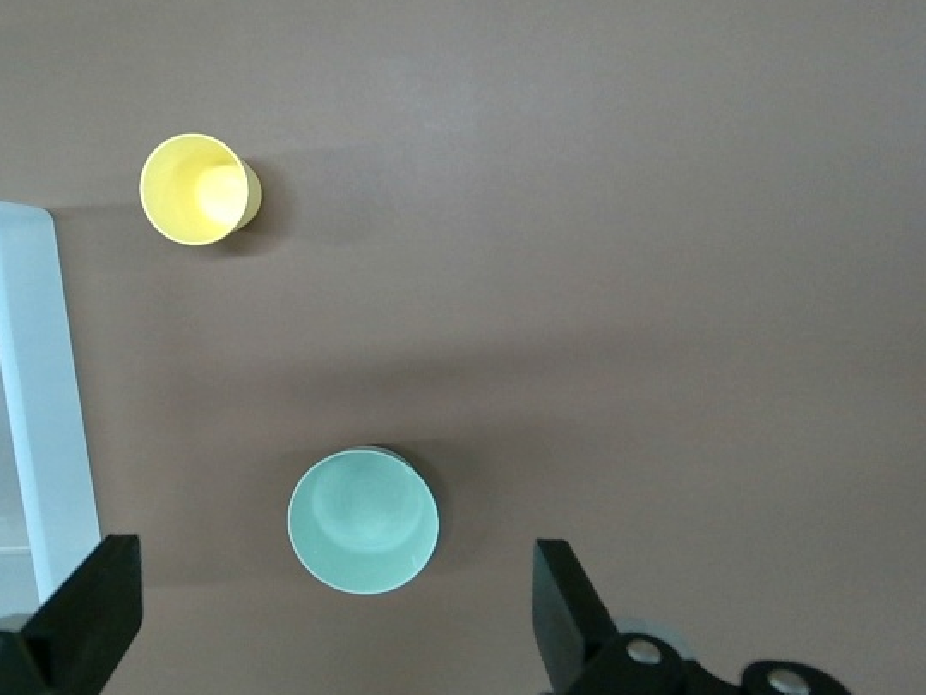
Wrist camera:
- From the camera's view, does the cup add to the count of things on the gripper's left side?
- yes
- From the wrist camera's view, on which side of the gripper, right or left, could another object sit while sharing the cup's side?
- left
